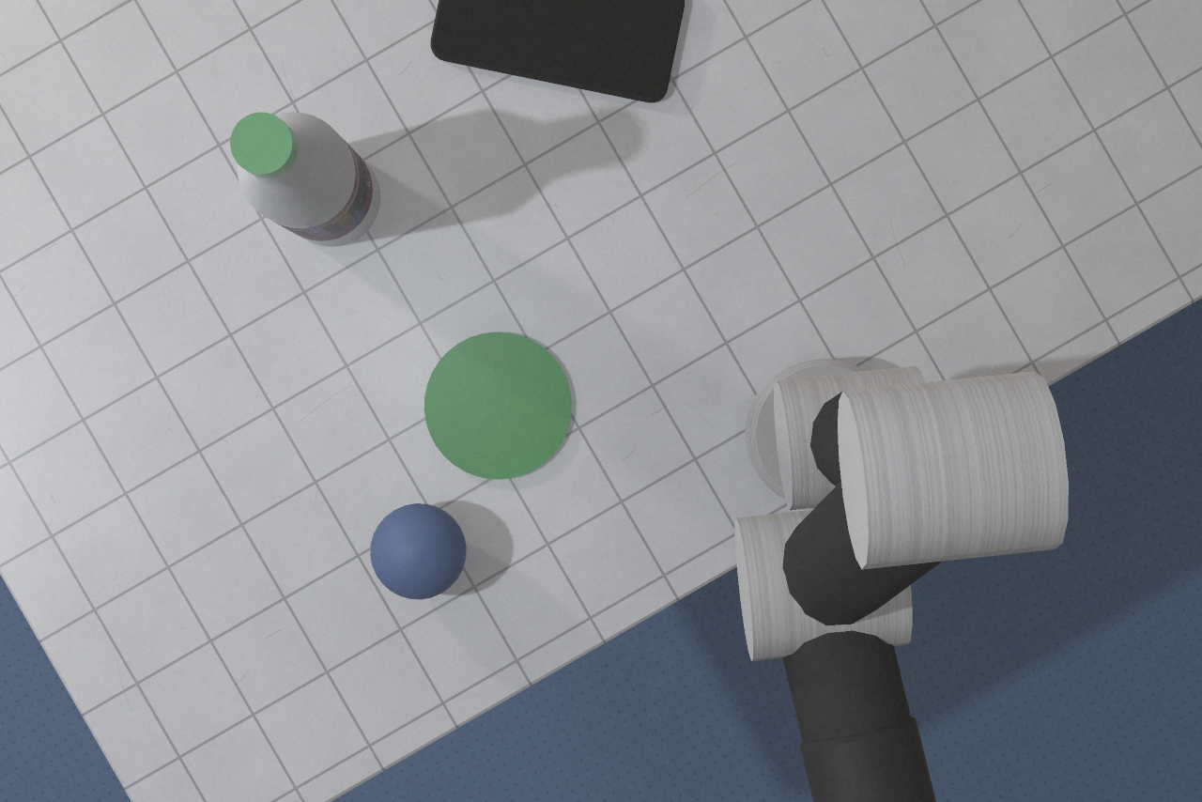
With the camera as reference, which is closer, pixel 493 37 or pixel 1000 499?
pixel 1000 499

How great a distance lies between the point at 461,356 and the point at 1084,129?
403 mm

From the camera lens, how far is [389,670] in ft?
3.660

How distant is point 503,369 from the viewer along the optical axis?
3.649ft

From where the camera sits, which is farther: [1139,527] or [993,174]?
[1139,527]

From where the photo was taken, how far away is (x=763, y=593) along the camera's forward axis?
0.840 metres

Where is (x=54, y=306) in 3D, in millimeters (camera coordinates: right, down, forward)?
(-332, -57, 1116)

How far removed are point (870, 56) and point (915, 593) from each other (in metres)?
0.944

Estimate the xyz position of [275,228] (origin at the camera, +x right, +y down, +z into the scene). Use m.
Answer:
(-0.198, -0.105, 1.116)

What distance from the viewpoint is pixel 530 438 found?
1112 mm

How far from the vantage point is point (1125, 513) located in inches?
76.73

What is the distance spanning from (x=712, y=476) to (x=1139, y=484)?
0.975 meters

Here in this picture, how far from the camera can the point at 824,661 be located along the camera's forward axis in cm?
84.8

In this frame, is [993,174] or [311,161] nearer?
[311,161]

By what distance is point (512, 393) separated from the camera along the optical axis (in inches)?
43.78

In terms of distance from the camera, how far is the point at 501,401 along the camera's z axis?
1.112 meters
